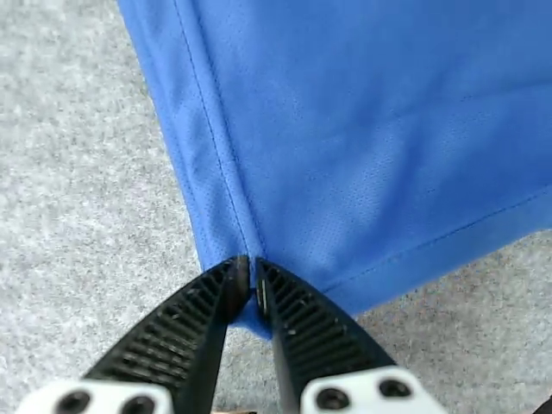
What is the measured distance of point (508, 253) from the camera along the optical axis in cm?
17.7

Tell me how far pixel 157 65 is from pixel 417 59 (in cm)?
9.5

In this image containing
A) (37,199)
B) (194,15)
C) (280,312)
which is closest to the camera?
(280,312)

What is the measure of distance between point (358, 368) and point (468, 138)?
111 mm

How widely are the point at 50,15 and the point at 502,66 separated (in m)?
0.17

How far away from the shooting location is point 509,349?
193 millimetres

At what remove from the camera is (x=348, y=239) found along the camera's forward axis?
0.532ft

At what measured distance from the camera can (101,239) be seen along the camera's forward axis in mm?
175

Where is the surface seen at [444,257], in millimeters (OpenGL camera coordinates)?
(74, -23, -165)

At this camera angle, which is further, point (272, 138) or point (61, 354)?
point (61, 354)

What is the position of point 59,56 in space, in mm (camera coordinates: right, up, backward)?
(-79, 55, -150)

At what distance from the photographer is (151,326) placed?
93mm

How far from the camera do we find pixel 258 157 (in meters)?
0.15

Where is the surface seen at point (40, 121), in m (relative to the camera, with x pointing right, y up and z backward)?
(-0.091, 0.032, -0.158)

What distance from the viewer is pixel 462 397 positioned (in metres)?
0.20

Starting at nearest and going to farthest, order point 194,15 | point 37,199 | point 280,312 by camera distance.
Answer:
1. point 280,312
2. point 194,15
3. point 37,199

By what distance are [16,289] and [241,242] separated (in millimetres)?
112

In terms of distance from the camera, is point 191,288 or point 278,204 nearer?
point 191,288

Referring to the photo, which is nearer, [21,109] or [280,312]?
[280,312]

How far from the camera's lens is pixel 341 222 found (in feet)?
0.53

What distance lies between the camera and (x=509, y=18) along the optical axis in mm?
146

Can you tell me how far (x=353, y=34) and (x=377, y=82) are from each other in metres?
0.02

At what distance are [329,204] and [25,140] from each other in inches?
4.97
